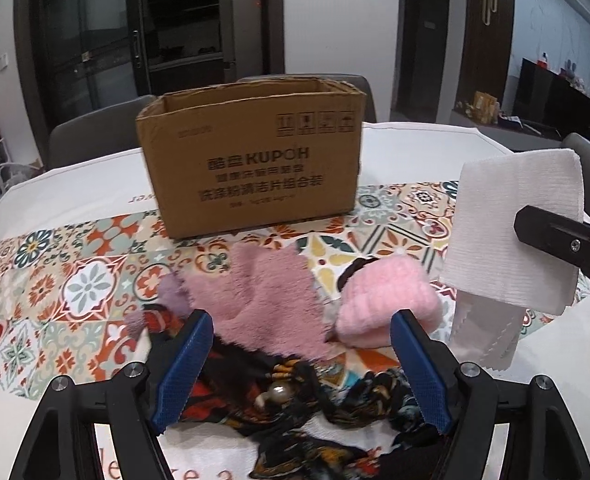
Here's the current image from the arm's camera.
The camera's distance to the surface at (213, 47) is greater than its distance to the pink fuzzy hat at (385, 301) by 254.1 cm.
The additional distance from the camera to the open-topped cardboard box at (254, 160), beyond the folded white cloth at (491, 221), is 15.5 cm.
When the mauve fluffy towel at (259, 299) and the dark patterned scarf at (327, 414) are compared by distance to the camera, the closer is the dark patterned scarf.
